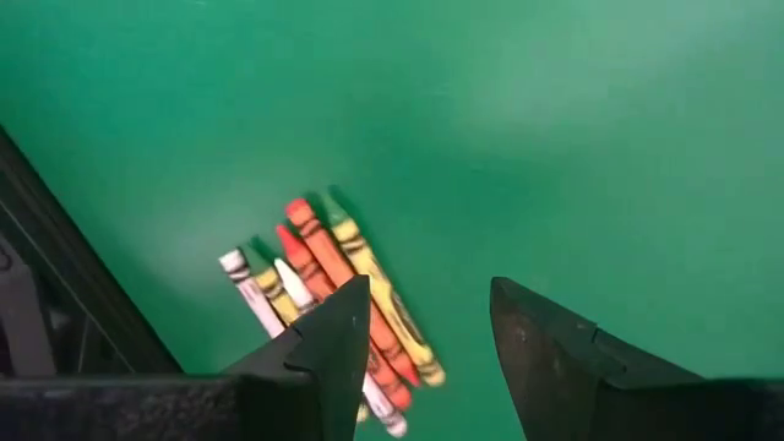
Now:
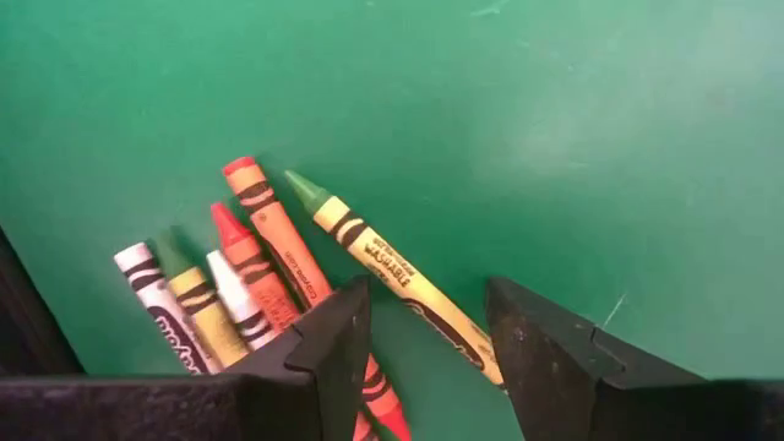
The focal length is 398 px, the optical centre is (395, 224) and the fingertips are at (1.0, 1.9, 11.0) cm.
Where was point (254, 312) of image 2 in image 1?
[310, 300]
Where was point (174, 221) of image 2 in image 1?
[254, 233]
